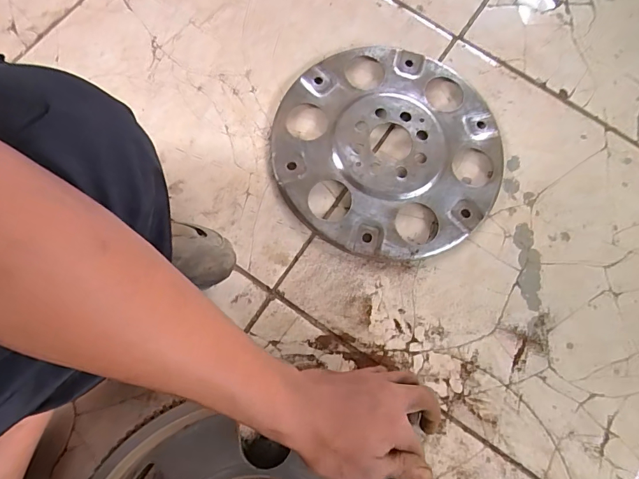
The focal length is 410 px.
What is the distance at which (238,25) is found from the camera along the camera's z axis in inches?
20.36

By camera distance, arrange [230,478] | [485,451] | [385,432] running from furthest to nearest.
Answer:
[485,451], [230,478], [385,432]

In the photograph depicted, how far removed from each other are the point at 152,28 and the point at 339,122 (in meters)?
0.26

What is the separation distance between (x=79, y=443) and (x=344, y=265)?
303mm

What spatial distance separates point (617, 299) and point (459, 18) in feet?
1.31

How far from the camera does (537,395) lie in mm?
412

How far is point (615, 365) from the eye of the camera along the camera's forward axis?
41.9 cm

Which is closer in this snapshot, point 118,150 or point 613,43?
point 118,150

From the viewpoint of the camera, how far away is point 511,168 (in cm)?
47.4

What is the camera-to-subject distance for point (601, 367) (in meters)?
0.42

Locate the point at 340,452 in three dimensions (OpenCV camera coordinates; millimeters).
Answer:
(15, 157, 300)

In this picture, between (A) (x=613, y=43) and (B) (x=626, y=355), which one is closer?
(B) (x=626, y=355)

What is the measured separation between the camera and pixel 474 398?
0.41m

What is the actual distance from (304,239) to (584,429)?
34.0cm

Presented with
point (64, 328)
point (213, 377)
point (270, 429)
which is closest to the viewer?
point (64, 328)

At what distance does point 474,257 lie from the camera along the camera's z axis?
445 mm

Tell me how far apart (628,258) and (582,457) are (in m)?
0.22

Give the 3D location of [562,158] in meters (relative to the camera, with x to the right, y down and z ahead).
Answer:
(0.284, -0.094, 0.476)

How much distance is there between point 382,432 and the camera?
314mm

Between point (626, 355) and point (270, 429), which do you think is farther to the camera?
point (626, 355)

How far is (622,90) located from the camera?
49.7cm

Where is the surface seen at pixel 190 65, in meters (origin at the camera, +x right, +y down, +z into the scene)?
(-0.155, -0.208, 0.489)

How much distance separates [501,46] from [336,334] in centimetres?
41.1
